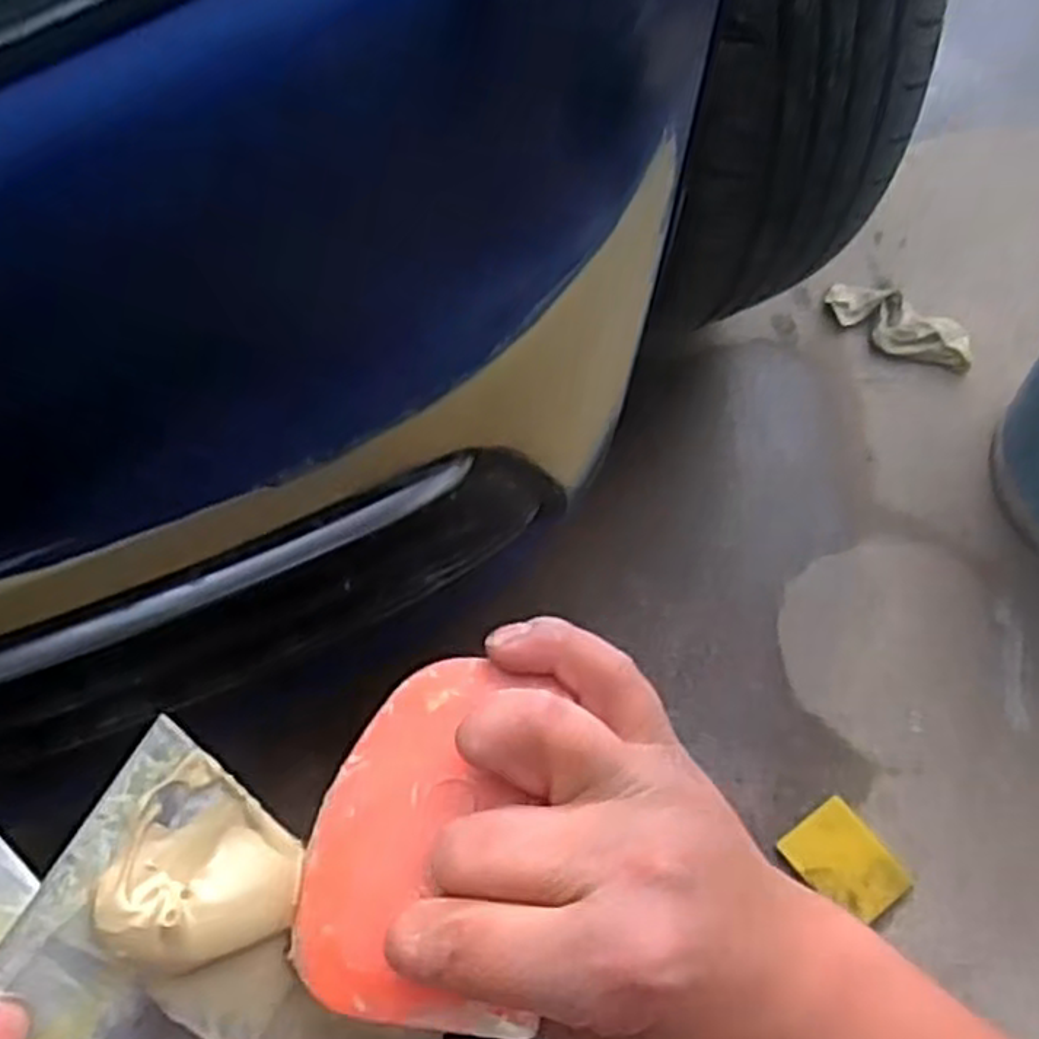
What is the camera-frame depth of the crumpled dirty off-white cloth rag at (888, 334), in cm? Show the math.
Edge pixels: (827, 290), (970, 367)
Actual size across the line of sight ≈ 18.2 cm
Size in the image = √((970 − 827)² + (367 − 290)²) = 162 px
Focal length ≈ 1010 px
Distance = focal length × actual size ÷ size in the image = 1010 × 18.2 ÷ 162 = 113.5 cm
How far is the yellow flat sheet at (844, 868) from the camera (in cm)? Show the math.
Edge pixels: (803, 818), (887, 913)
Actual size across the line of sight ≈ 11.2 cm
Size in the image = √((887 − 803)² + (913 − 818)²) = 127 px
Distance = focal length × actual size ÷ size in the image = 1010 × 11.2 ÷ 127 = 89.1 cm
